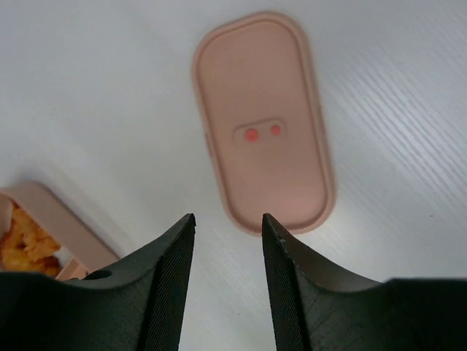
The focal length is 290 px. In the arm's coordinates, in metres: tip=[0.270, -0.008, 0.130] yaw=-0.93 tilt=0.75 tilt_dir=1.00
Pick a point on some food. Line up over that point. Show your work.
Food: pixel (28, 248)
Where the gripper would land: (268, 179)
Gap right in the image ≈ -0.250 m
Gap up in the image ≈ -0.086 m
Image right, in the arm's axes = (cos(yaw), sin(yaw)) = (cos(-0.93), sin(-0.93)) = (0.598, -0.802)
Image up, in the arm's axes = (-sin(yaw), cos(yaw)) = (0.802, 0.598)
Move = gap right · image right + gap up · image up = -0.250 · (0.598, -0.802) + (-0.086) · (0.802, 0.598) = (-0.218, 0.149) m
New position = tip + move = (0.270, -0.008) + (-0.218, 0.149) = (0.052, 0.141) m
Distance to move = √((-0.218)² + 0.149²) = 0.264 m
Lined up to begin with (within 0.02 m)? 0.264 ≥ 0.02, so no
